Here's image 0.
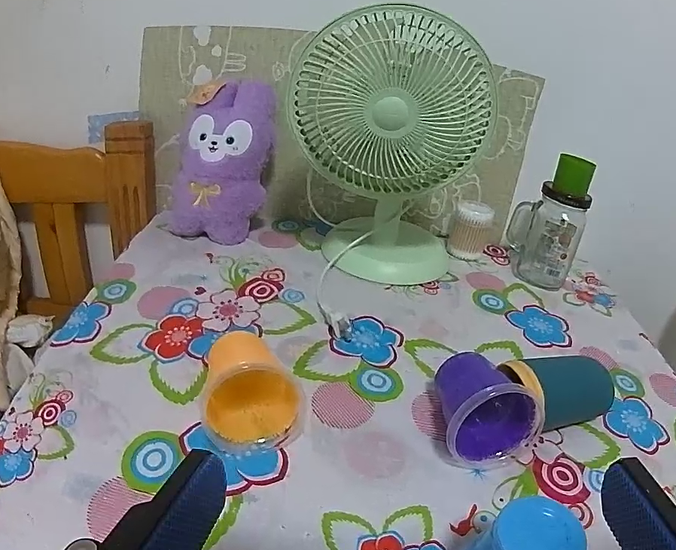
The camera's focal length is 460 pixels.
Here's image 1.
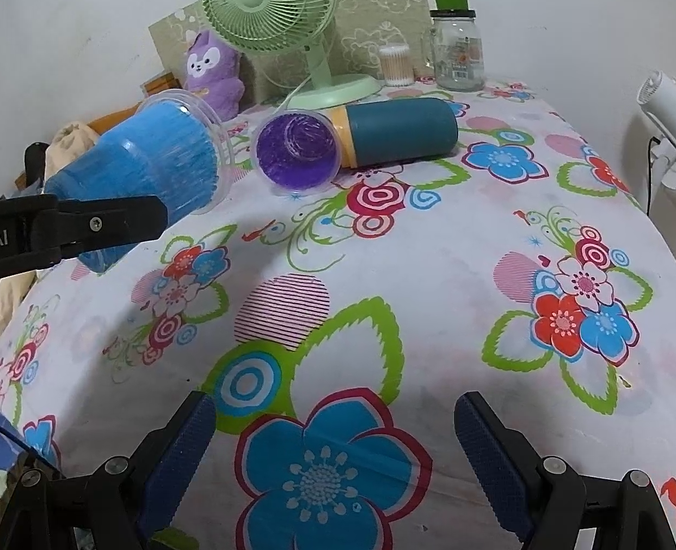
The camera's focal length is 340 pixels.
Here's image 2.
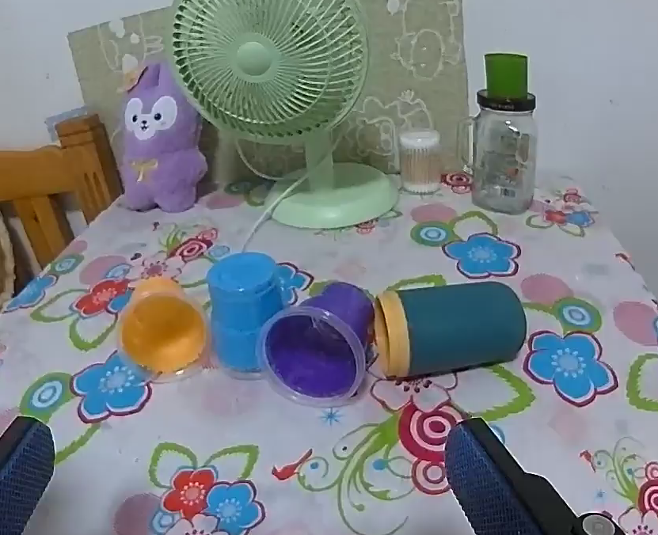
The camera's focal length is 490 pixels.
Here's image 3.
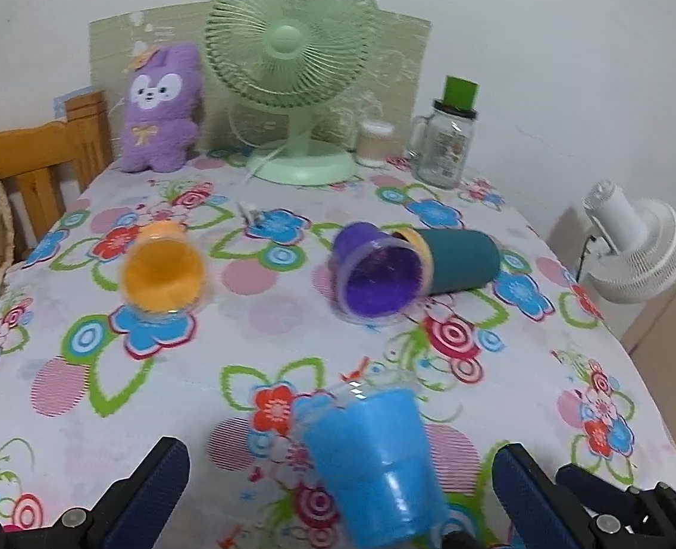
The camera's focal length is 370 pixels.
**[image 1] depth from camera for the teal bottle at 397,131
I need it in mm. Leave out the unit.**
269

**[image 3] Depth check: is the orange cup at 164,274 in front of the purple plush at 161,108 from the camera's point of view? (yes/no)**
Yes.

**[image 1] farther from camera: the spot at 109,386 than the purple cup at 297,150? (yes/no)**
No.

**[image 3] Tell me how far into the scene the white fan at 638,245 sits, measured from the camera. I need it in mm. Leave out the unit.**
606

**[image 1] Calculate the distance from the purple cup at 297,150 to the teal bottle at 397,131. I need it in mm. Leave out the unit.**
104

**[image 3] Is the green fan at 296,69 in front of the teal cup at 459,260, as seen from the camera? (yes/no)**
No.

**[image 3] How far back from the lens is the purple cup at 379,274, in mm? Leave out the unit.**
341

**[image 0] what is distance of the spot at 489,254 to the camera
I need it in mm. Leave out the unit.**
691

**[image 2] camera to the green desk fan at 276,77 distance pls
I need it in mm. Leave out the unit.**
455

